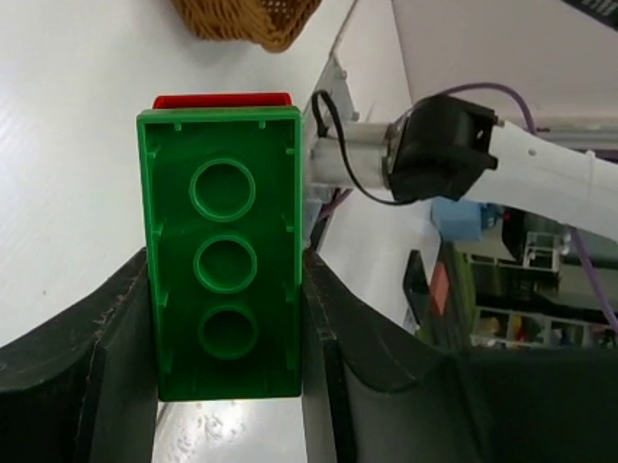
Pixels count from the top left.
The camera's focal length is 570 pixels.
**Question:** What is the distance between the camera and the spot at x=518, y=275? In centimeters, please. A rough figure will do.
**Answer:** 592

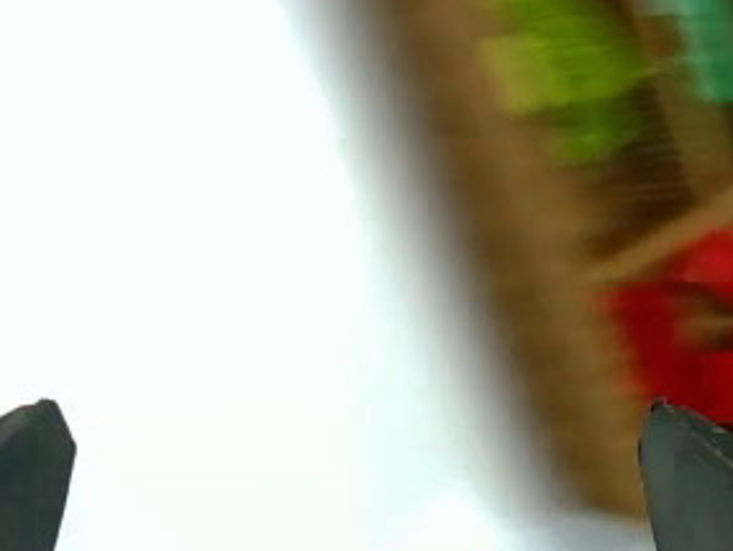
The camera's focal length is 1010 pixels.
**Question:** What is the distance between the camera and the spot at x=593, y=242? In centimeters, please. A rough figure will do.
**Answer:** 45

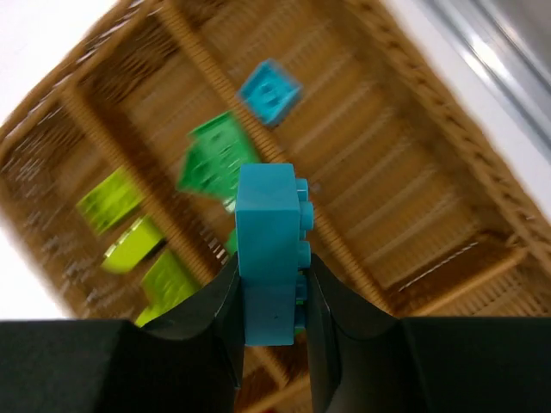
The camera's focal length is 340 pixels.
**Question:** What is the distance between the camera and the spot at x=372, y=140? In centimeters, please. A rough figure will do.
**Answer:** 25

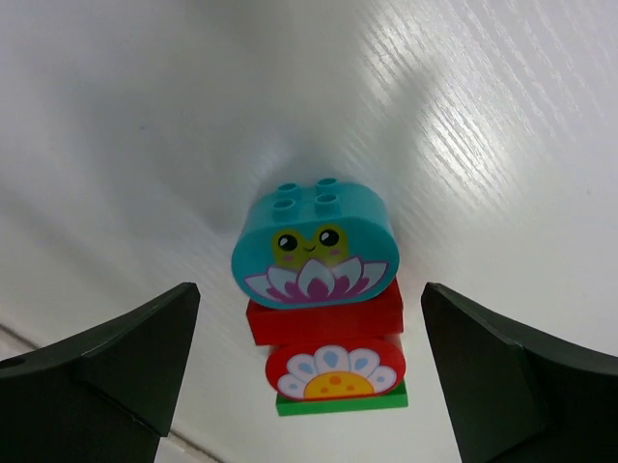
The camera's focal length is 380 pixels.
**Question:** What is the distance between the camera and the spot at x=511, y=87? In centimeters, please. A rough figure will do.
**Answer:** 14

